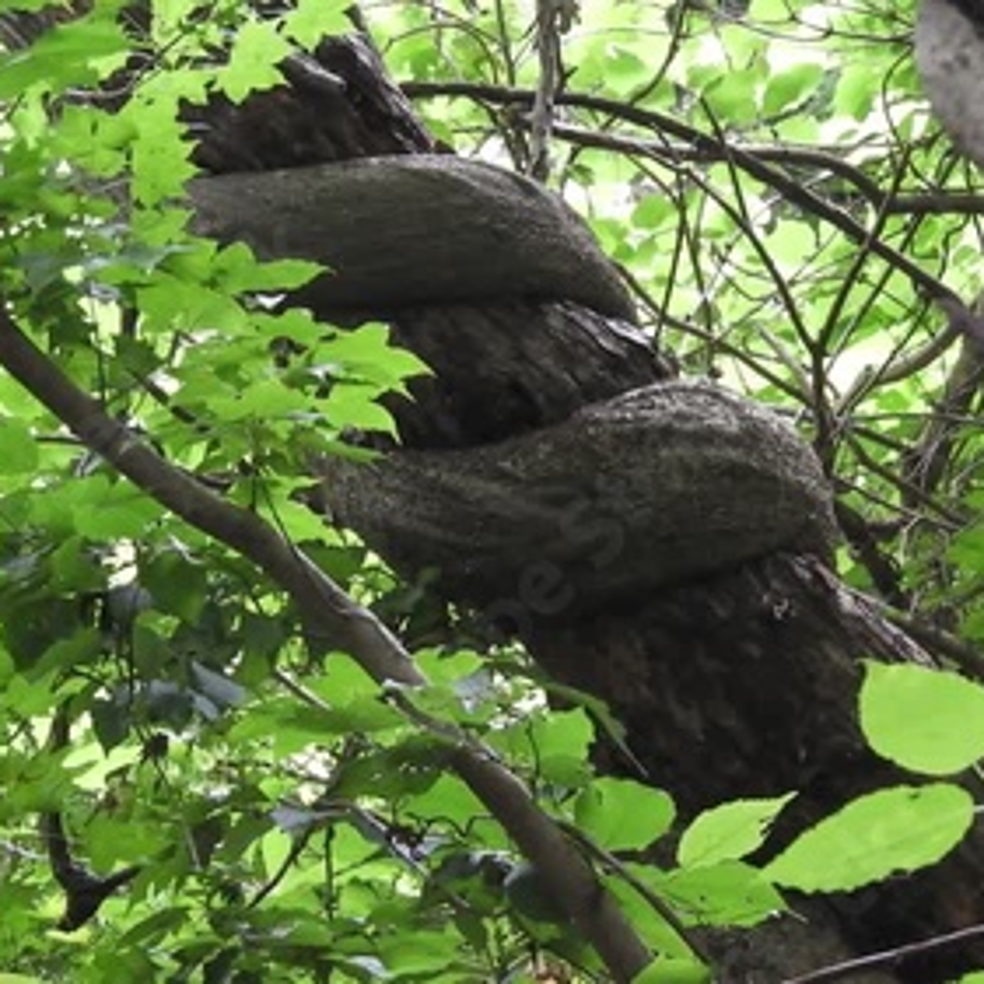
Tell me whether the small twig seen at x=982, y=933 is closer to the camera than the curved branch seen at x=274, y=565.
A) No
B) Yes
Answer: B
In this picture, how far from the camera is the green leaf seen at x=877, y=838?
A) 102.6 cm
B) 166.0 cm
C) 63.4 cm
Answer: B
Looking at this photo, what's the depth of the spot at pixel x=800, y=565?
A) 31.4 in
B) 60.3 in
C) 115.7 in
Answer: C
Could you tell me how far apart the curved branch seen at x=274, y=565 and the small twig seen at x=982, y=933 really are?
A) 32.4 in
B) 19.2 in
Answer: A
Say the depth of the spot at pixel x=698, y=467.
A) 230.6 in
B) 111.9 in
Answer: B
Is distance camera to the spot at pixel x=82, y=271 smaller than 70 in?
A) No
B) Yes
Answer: A
